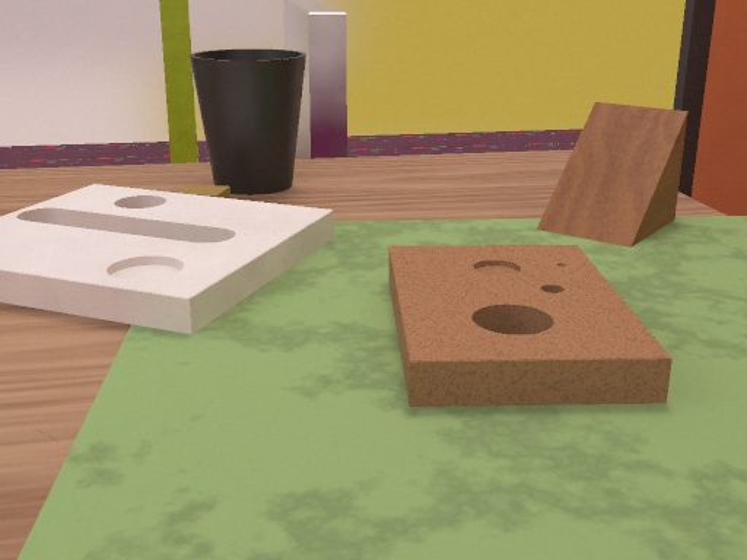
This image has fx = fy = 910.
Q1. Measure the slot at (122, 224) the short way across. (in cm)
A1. 3.0 cm

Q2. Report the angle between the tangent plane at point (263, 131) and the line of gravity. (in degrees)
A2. 7°

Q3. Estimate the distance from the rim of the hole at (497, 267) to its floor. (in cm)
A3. 0.3 cm

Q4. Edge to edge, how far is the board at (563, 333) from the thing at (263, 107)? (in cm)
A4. 20.4 cm

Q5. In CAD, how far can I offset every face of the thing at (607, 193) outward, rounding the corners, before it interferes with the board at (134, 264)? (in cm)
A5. 13.0 cm

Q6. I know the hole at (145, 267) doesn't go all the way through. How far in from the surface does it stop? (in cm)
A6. 0.5 cm

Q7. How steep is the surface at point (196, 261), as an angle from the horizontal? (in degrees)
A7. 0°

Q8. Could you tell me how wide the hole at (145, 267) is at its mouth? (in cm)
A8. 3.8 cm

